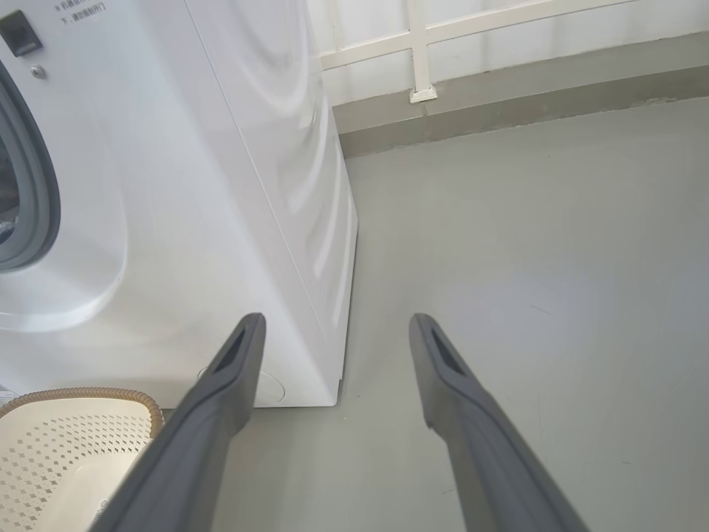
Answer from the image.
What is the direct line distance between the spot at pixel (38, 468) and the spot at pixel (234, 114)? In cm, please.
52.6
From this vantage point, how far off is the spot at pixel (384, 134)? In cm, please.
89.7
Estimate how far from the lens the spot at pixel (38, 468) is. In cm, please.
42.5
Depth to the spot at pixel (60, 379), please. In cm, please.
44.2
